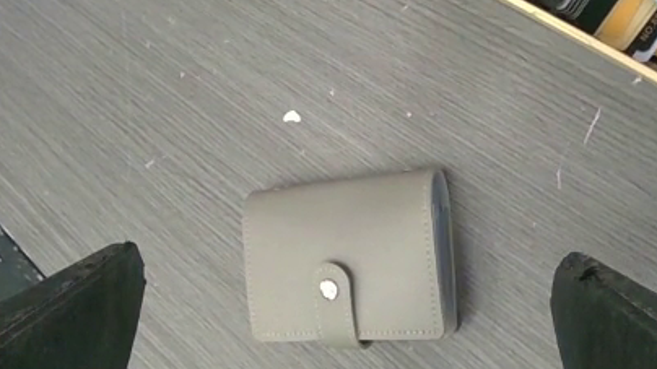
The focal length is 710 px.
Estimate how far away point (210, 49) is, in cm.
39.9
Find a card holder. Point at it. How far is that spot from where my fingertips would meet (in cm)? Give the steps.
Where the fingertips would meet: pixel (343, 266), depth ~ 14.9 cm
Card holder: pixel (343, 238), depth ~ 32.4 cm
Ahead = object depth - fingertip depth = 32.4 - 14.9 = 17.5 cm
Right of the fingertips ~ -0.3 cm
Down from the fingertips ~ 0.8 cm
Distance = sqrt(ahead**2 + right**2 + down**2) = sqrt(17.5**2 + (-0.3)**2 + 0.8**2) = 17.5 cm
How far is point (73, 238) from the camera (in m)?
0.456
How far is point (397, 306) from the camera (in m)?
0.310
